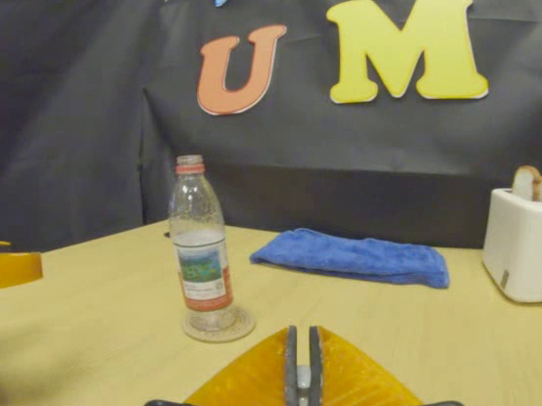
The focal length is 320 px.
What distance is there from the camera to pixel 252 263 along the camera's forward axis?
583 mm

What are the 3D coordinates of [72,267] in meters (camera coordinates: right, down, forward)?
(-0.408, 0.149, 0.528)

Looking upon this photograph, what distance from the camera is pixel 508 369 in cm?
20.3

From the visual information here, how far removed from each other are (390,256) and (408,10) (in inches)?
24.50

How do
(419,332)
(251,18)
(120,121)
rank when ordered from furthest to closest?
1. (120,121)
2. (251,18)
3. (419,332)

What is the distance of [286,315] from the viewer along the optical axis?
385 mm

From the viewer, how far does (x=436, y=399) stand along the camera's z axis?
0.637 feet

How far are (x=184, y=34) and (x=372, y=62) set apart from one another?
2.352ft

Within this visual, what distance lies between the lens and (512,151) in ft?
1.52

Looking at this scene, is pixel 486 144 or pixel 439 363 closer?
pixel 439 363

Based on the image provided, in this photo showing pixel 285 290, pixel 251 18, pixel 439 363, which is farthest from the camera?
pixel 251 18

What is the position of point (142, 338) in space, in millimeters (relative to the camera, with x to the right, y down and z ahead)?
(-158, 182, 319)

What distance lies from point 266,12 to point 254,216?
27.18 inches

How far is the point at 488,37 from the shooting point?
17.15 inches

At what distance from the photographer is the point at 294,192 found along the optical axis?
29.81 inches

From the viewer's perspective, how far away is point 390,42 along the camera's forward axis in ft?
1.89

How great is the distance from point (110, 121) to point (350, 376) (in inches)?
43.77

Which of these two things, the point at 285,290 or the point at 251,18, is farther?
the point at 251,18

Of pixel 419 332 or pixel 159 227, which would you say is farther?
pixel 159 227

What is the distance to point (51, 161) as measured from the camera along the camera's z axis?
0.85m

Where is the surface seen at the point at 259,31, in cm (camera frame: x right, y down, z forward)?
(-5.0, -56.5, 78.5)

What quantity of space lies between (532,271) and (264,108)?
72.5 cm

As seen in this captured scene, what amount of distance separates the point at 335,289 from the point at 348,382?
387 mm
